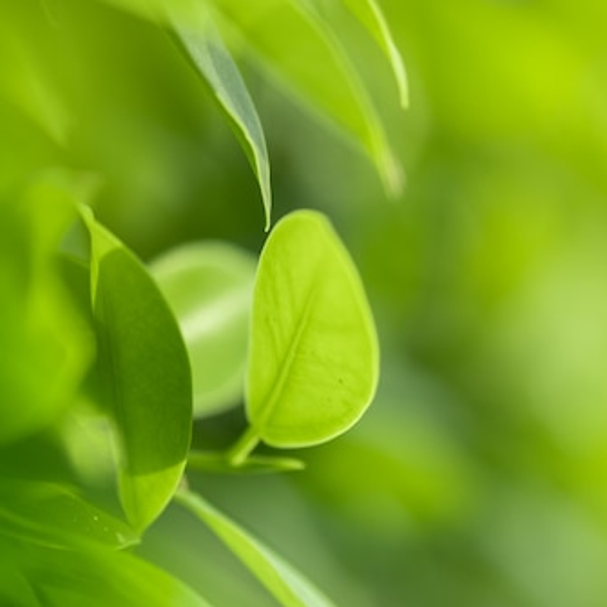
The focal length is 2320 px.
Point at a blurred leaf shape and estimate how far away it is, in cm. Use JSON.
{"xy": [138, 375], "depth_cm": 40.1}
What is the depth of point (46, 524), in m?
0.391
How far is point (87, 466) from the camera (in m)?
0.449
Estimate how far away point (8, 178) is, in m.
0.439
